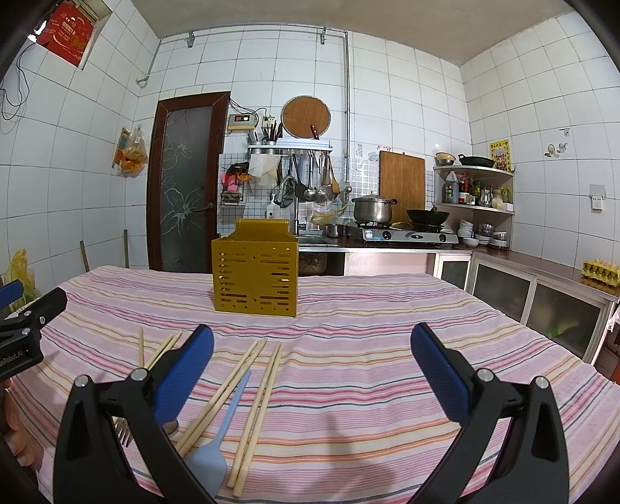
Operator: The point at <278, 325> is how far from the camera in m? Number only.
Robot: 0.365
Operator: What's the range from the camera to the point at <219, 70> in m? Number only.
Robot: 1.420
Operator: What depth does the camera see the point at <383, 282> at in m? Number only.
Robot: 0.578
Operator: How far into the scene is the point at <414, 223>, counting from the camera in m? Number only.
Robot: 1.605
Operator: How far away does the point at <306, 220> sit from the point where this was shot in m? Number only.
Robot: 1.677
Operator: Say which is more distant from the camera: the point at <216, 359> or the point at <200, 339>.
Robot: point at <216, 359>
